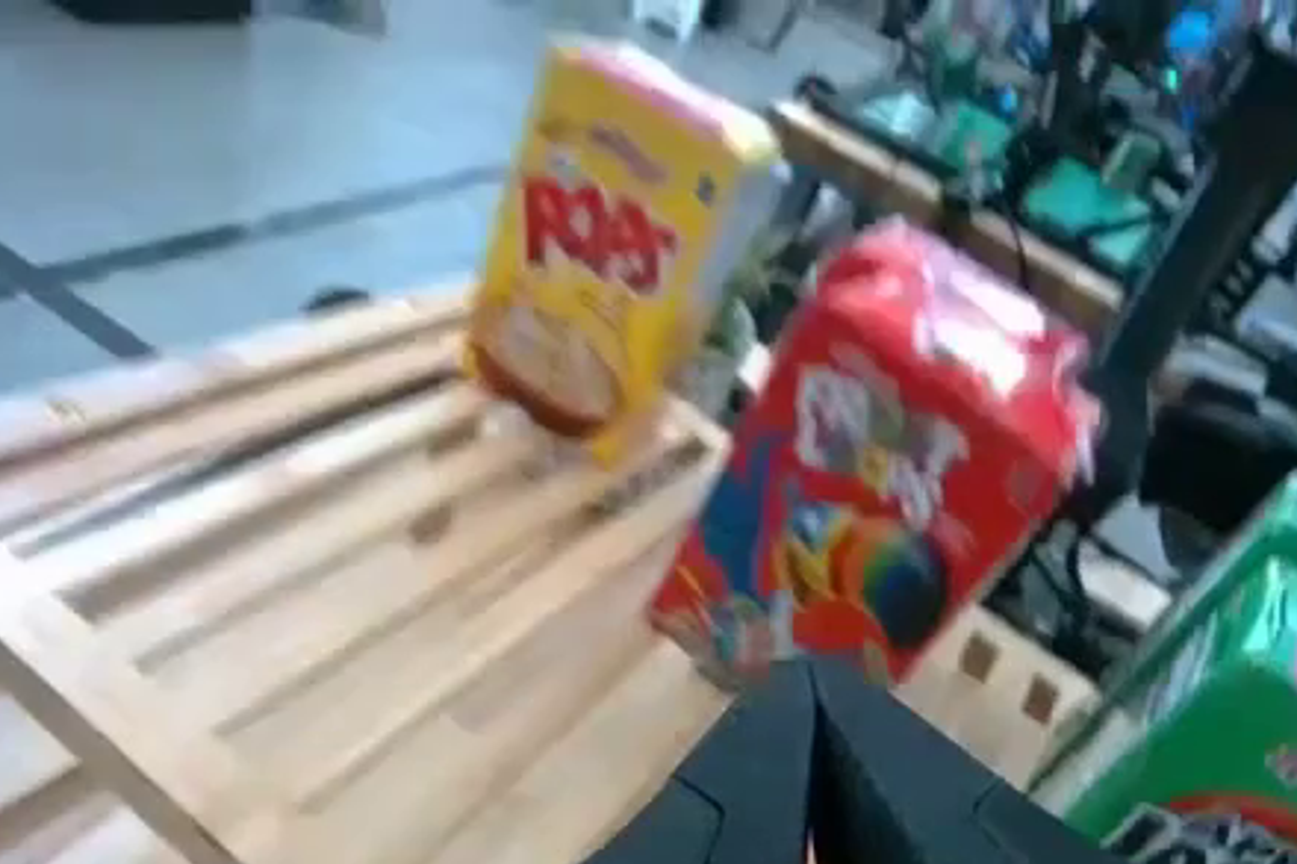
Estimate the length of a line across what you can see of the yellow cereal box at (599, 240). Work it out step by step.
Physical span: about 12.4 cm
Endpoints: (513, 399), (686, 84)
Apparent span = sqrt((686 - 513)^2 + (399 - 84)^2) = 359 px
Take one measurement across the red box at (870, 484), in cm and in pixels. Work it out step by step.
Physical span: about 7.4 cm
Endpoints: (752, 411), (1002, 567)
Apparent span = sqrt((1002 - 752)^2 + (567 - 411)^2) = 295 px
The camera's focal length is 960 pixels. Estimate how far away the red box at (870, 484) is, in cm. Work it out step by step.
Distance from the camera = focal length * physical span / apparent span = 960 * 7.4 / 295 = 24.1 cm
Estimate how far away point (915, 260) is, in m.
0.263
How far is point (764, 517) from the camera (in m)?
0.256
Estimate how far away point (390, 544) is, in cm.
28.3
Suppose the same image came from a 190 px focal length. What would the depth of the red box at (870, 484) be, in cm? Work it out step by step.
Distance from the camera = focal length * physical span / apparent span = 190 * 7.4 / 295 = 4.8 cm
